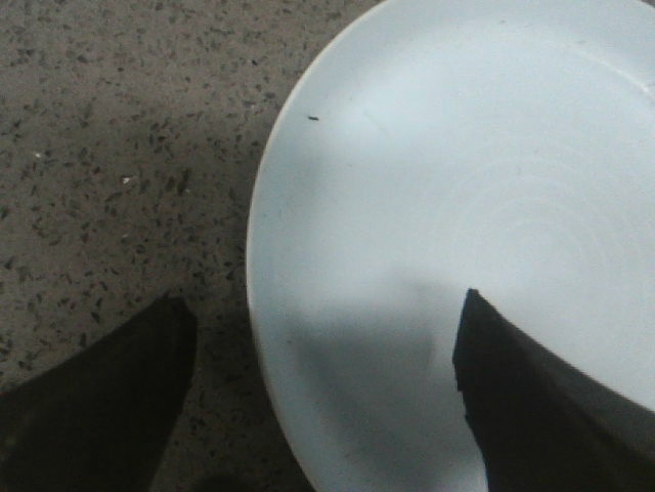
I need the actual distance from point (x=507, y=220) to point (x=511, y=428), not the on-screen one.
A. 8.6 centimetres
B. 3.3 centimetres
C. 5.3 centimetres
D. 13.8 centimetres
A. 8.6 centimetres
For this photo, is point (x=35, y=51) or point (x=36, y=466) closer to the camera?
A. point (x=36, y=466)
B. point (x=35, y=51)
A. point (x=36, y=466)
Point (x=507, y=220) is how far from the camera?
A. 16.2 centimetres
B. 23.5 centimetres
A. 16.2 centimetres
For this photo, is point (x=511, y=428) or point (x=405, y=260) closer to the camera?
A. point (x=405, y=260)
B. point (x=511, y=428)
B. point (x=511, y=428)
